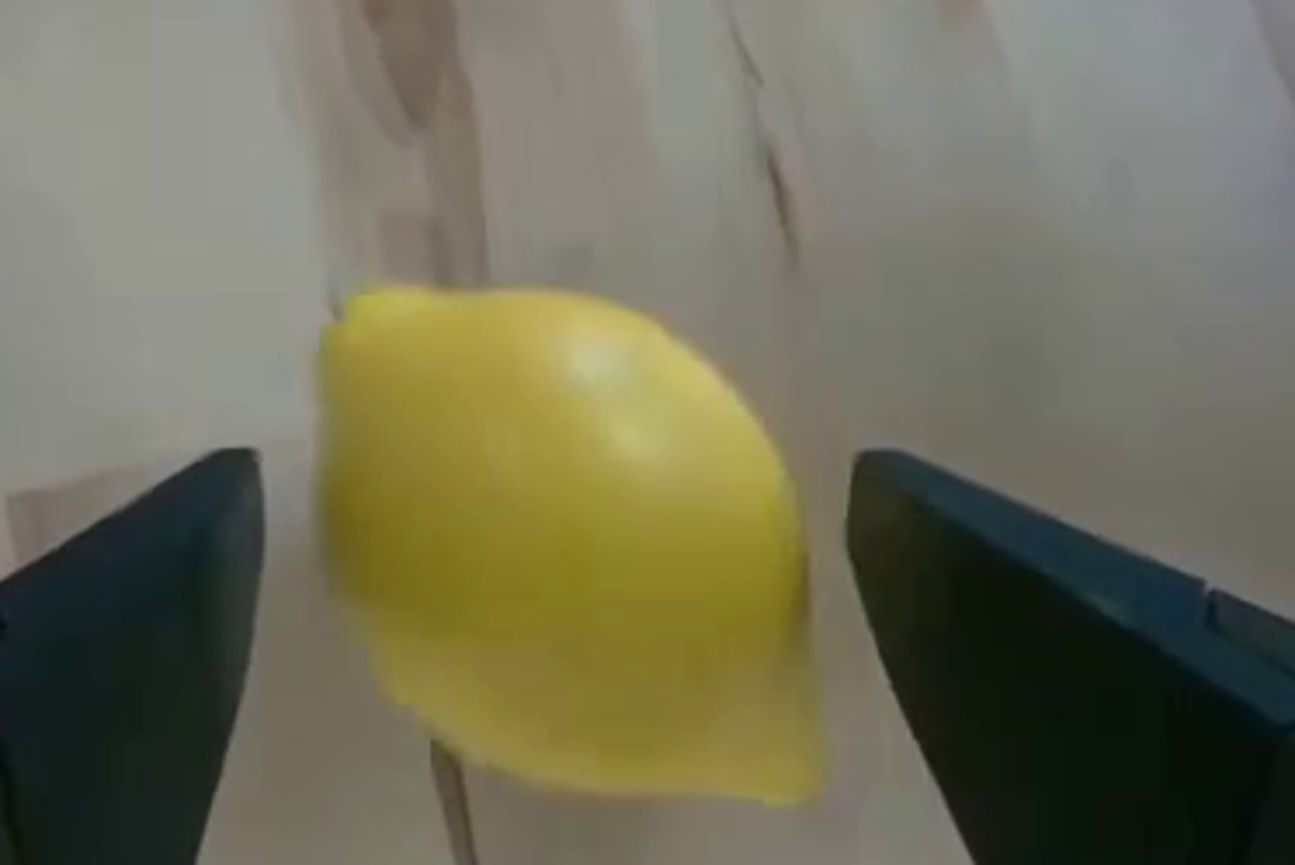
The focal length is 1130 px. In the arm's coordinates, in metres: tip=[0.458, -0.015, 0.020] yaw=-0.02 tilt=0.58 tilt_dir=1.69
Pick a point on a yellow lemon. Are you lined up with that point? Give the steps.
Yellow lemon: at (574, 547)
Going straight down, the gripper lands at: (591, 500)
Offset right in the picture ~ -0.002 m
Offset up in the picture ~ -0.004 m
Picture right, in the arm's axes = (cos(yaw), sin(yaw)) = (cos(-0.02), sin(-0.02)) = (1.000, -0.020)
Picture up, in the arm's axes = (-sin(yaw), cos(yaw)) = (0.020, 1.000)
Move = offset right * picture right + offset up * picture up = -0.002 * (1.000, -0.020) + (-0.004) * (0.020, 1.000) = (-0.002, -0.004) m
Goal = tip + move = (0.458, -0.015) + (-0.002, -0.004) = (0.456, -0.019) m
Distance to move = sqrt((-0.002)**2 + (-0.004)**2) = 0.004 m
Lined up (within 0.02 m)? 0.004 < 0.02, so yes
